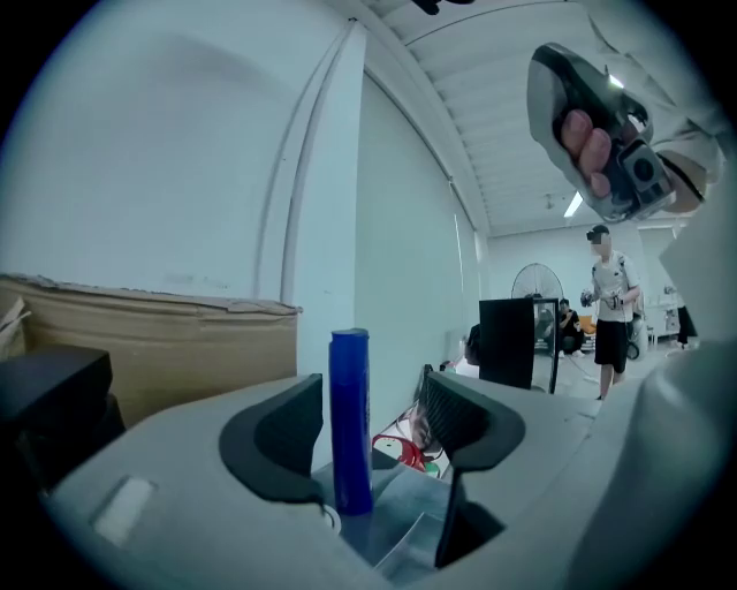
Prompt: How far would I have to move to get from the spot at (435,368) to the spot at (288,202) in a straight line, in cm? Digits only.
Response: 122.2

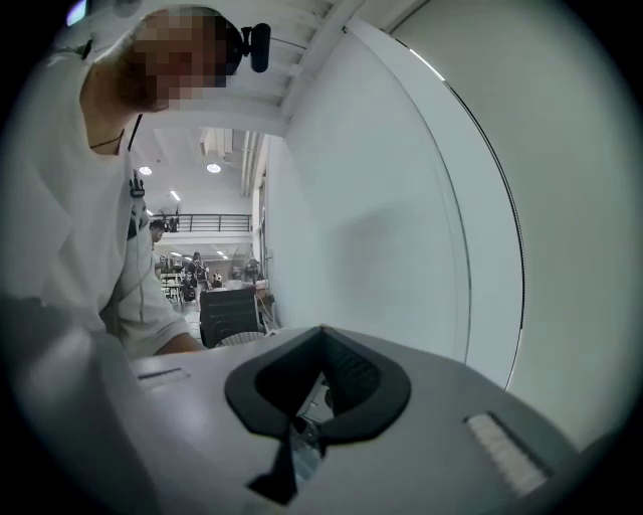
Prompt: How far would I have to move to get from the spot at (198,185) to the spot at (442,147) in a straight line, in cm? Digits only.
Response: 708.3

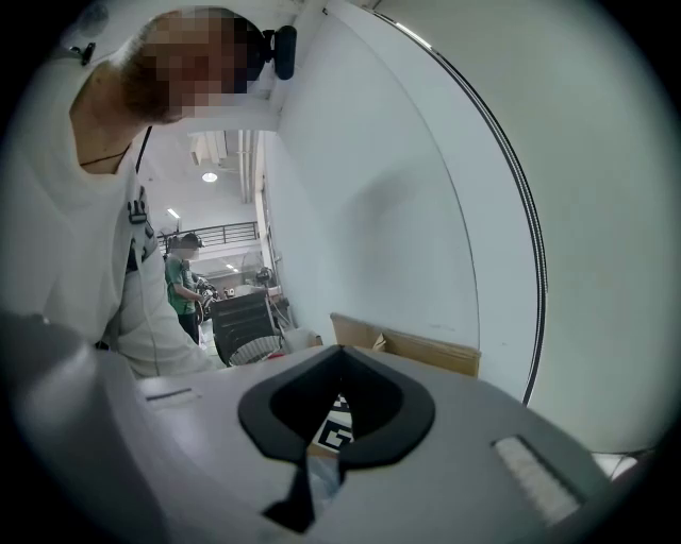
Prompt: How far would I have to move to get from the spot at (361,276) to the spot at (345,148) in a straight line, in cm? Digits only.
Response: 44.3

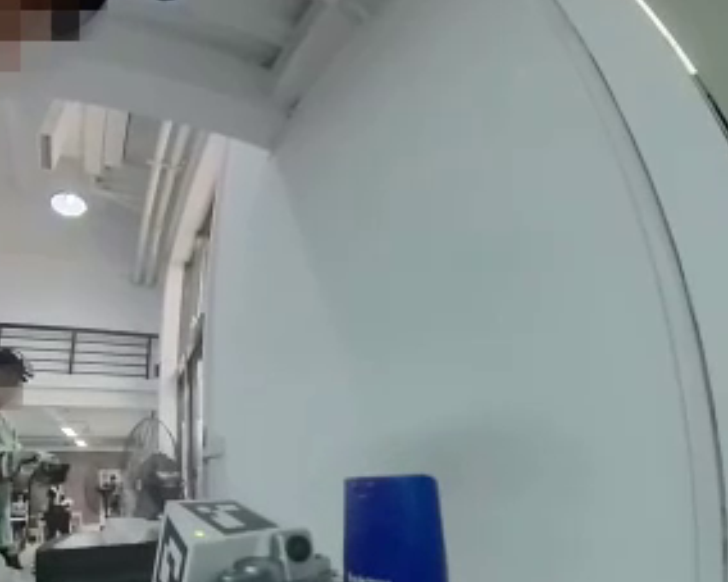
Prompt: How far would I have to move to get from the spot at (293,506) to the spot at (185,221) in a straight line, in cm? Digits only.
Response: 471.5

